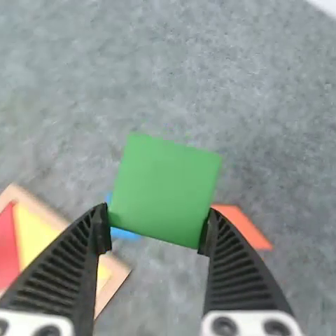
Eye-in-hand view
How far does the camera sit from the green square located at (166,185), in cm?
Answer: About 11.7 cm from the camera.
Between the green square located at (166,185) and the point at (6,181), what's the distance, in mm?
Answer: Approximately 198 mm.
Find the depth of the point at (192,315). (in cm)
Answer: Close to 27.0 cm.
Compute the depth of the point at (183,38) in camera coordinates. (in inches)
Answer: The camera is 11.7 in from the point at (183,38).
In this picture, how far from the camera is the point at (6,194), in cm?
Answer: About 26.0 cm.
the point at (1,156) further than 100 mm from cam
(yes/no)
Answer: yes
